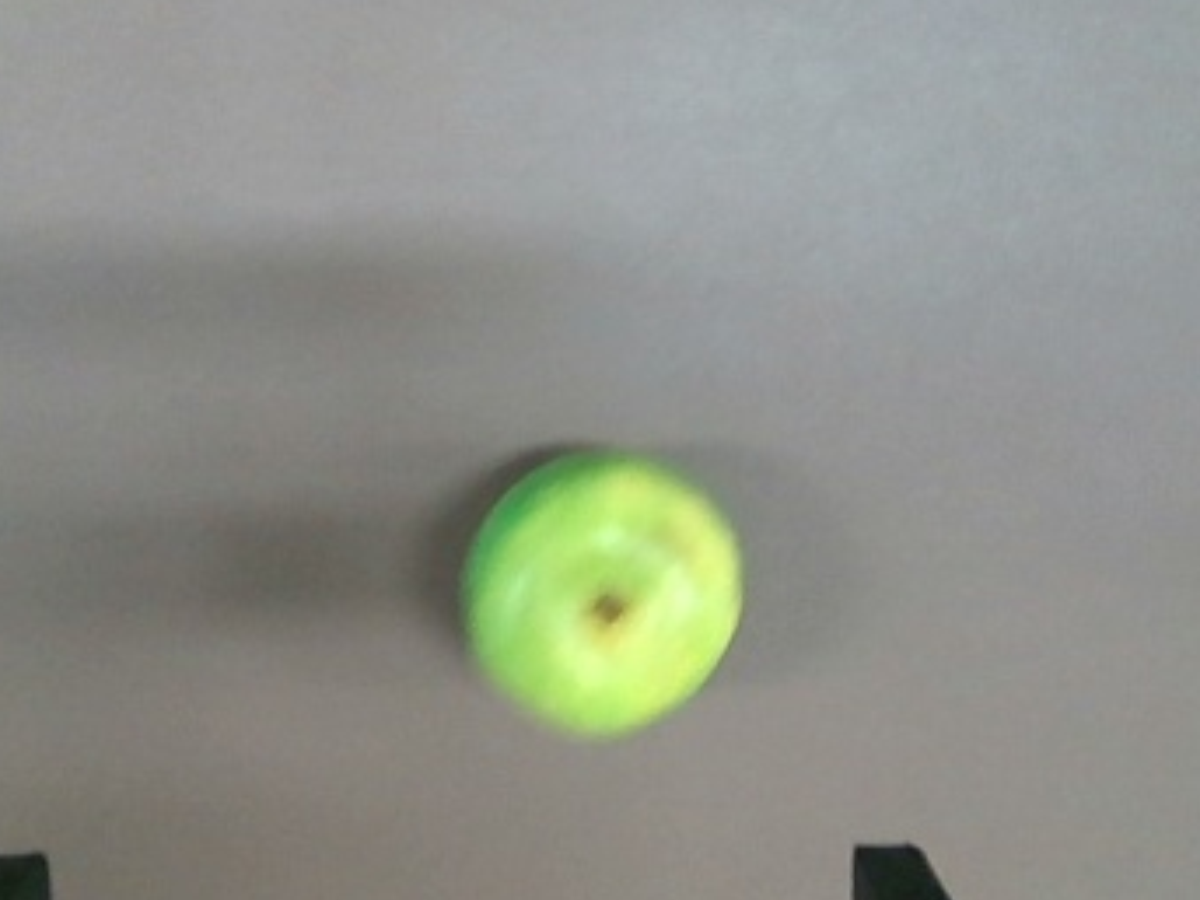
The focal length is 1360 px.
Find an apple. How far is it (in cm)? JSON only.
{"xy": [600, 565], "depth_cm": 38.2}
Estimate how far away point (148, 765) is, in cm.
45.9
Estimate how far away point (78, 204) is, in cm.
43.0
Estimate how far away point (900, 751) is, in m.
0.450
